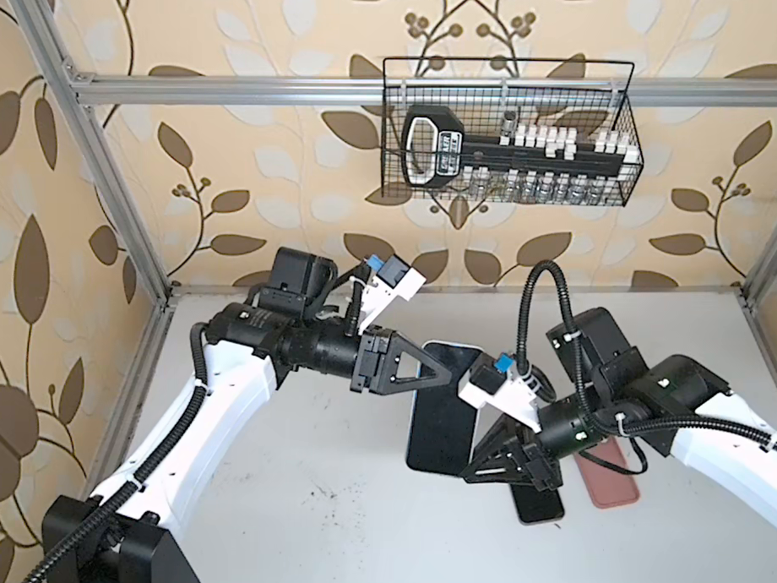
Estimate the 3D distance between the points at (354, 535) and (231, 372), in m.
0.456
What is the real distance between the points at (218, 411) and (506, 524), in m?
0.545
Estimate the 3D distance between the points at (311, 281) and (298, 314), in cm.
4.1
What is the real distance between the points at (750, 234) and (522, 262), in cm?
42.2
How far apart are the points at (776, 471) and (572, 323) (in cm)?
21.0
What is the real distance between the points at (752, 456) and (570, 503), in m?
0.469
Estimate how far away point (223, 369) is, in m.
0.544
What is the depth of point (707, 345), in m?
1.142
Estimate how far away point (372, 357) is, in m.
0.629
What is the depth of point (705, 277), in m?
1.239
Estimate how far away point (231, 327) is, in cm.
58.0
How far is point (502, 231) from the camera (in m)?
1.154
